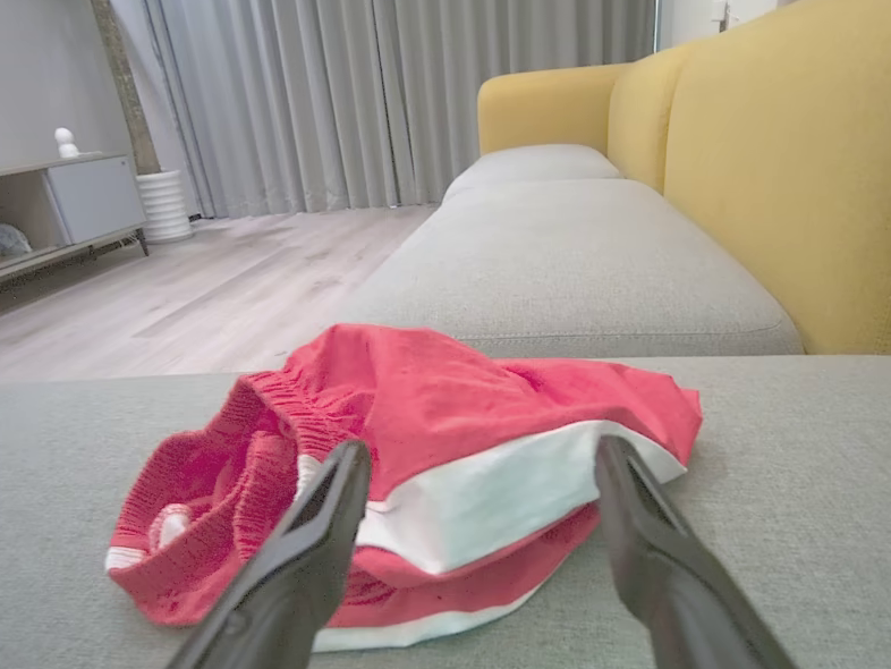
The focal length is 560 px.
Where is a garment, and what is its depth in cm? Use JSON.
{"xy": [481, 426], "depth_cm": 20.1}
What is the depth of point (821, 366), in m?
0.40
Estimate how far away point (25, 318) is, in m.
2.04
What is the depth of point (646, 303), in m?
0.61
